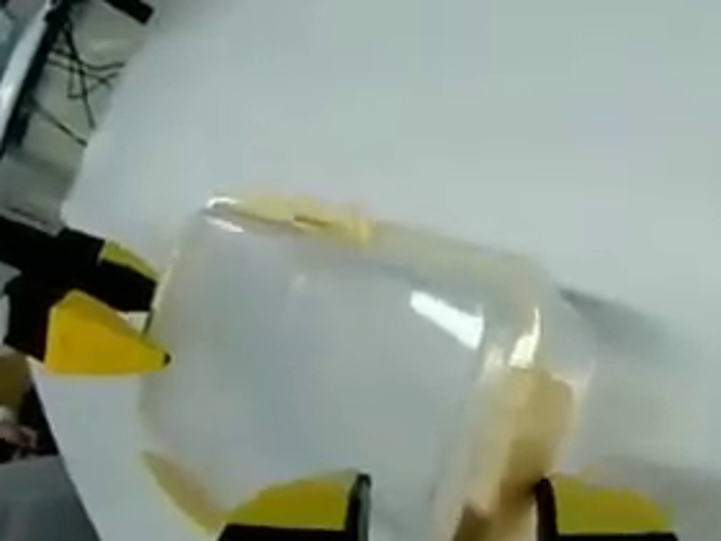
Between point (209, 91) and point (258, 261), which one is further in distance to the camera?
point (209, 91)

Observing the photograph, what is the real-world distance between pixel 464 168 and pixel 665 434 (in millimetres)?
138

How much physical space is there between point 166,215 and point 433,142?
264 mm

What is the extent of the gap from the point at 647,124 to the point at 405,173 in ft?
0.375

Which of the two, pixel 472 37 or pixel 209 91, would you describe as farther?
pixel 209 91

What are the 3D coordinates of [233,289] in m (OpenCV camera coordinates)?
(-0.049, 0.008, 0.205)

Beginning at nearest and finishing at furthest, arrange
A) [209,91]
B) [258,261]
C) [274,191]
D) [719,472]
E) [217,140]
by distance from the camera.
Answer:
[719,472] → [258,261] → [274,191] → [217,140] → [209,91]

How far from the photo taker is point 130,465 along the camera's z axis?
1.212ft

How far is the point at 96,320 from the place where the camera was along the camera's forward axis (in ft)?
0.617

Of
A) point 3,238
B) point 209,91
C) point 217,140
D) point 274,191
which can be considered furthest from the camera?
point 209,91

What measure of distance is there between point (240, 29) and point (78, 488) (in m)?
0.446

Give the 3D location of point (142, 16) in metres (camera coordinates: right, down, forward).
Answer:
(-0.403, -0.440, 0.845)

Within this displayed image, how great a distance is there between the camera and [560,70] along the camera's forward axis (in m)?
0.210

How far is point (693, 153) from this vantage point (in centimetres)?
16.2

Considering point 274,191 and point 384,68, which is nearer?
point 384,68

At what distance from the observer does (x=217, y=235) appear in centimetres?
22.0

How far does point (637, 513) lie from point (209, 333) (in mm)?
168

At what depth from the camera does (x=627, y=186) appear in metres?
0.177

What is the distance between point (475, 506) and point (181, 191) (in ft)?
1.195

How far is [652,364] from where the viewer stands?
0.156m

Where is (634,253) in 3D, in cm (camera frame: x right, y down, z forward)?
(9.3, -0.5, 17.0)

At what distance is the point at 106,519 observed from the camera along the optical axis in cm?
38.4

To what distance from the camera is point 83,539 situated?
1.435 feet
